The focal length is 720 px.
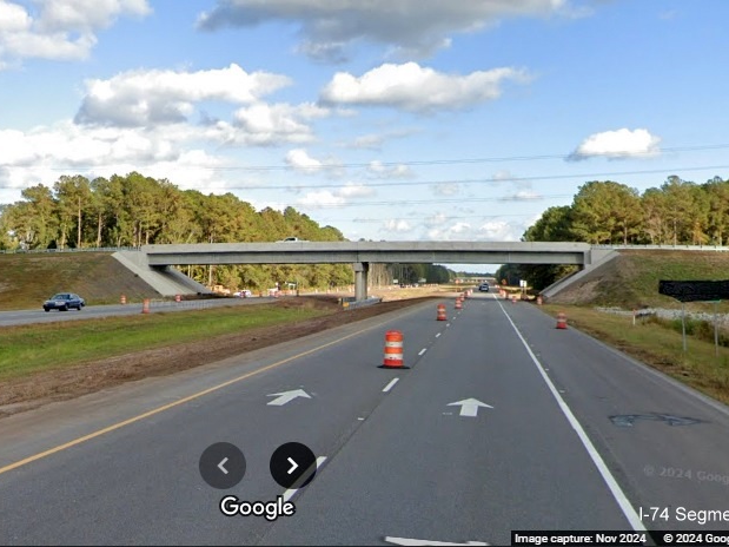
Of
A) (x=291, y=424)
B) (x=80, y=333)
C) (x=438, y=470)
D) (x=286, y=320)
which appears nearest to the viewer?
(x=438, y=470)

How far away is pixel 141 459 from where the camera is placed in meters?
8.62

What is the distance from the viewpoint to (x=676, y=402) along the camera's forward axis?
14.7m

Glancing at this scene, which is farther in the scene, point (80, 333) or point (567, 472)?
point (80, 333)

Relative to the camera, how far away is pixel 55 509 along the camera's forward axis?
21.5 feet

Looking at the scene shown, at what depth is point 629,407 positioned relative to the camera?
14.0 m

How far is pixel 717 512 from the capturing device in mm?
7032

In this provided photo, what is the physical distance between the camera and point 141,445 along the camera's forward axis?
943 cm

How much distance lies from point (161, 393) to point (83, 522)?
857 cm

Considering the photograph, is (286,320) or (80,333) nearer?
(80,333)

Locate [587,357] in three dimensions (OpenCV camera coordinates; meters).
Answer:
(7.65, 2.90, 24.69)

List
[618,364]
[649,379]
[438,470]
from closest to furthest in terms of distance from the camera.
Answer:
1. [438,470]
2. [649,379]
3. [618,364]

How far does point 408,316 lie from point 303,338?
23268mm

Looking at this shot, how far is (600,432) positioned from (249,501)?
6.42 m

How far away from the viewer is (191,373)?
61.0 feet

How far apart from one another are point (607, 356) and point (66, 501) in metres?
21.8

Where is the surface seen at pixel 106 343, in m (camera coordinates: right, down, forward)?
(-11.32, 3.08, 31.21)

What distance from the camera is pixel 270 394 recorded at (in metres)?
14.4

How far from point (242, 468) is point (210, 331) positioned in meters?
30.4

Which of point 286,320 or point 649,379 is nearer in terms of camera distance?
point 649,379

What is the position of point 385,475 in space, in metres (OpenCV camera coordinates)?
(0.24, 2.28, 8.07)

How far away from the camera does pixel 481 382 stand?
56.5 ft

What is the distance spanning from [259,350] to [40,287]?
62296 millimetres
